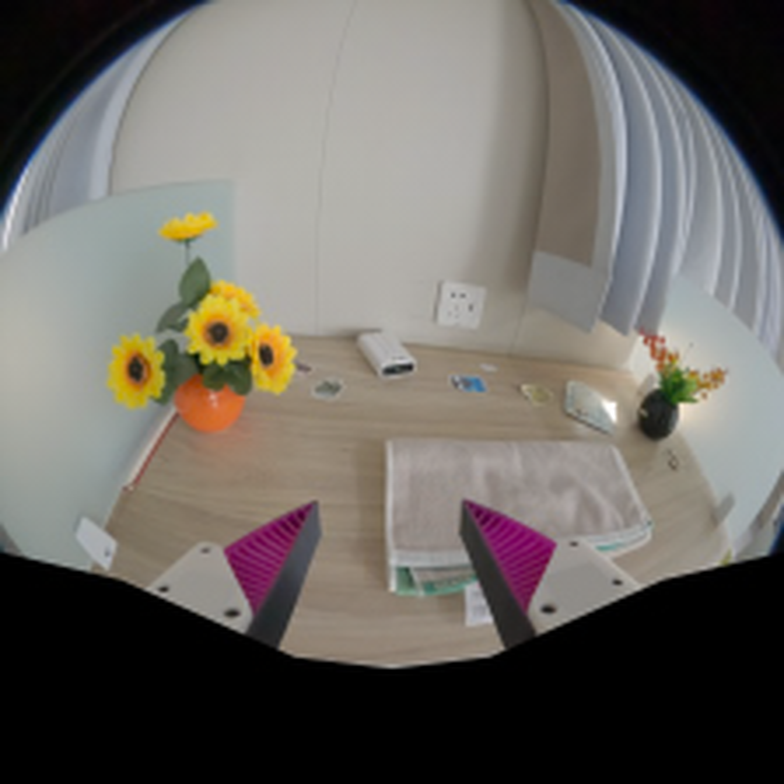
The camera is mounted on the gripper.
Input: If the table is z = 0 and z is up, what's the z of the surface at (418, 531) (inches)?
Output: 0.7 inches
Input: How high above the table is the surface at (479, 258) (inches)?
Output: 7.6 inches
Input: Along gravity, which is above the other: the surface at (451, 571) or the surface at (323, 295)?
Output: The surface at (323, 295)
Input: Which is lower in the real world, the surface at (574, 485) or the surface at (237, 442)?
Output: The surface at (237, 442)
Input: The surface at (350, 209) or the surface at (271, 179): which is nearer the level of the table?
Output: The surface at (350, 209)
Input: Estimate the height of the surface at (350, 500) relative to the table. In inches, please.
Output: 0.0 inches
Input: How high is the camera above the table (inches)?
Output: 11.2 inches
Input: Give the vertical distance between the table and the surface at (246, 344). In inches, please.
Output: 6.0 inches
